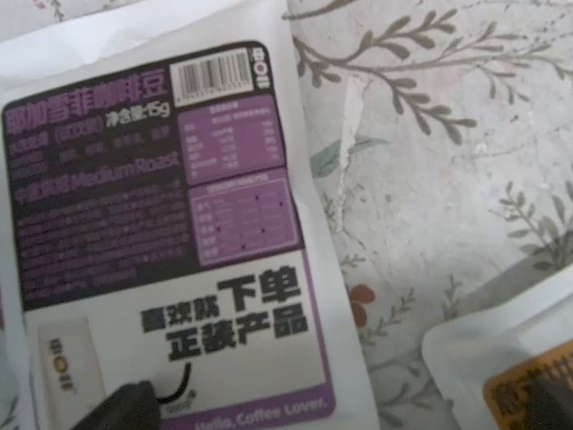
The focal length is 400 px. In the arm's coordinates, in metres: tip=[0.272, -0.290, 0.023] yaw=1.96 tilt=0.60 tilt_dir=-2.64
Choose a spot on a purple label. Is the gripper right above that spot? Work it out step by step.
Purple label: at (232, 138)
Where the gripper would land: (337, 400)
Error right in the picture ≈ -0.027 m
Error up in the picture ≈ 0.061 m
Picture right, in the arm's axes = (cos(yaw), sin(yaw)) = (cos(1.96), sin(1.96)) = (-0.379, 0.925)
Picture up, in the arm's axes = (-sin(yaw), cos(yaw)) = (-0.925, -0.379)
Move = error right × picture right + error up × picture up = -0.027 × (-0.379, 0.925) + 0.061 × (-0.925, -0.379) = (-0.046, -0.048) m
Target = tip + move = (0.272, -0.290) + (-0.046, -0.048) = (0.226, -0.338) m
Distance to move = √((-0.046)² + (-0.048)²) = 0.066 m
Lined up (within 0.02 m)? 0.066 ≥ 0.02, so no
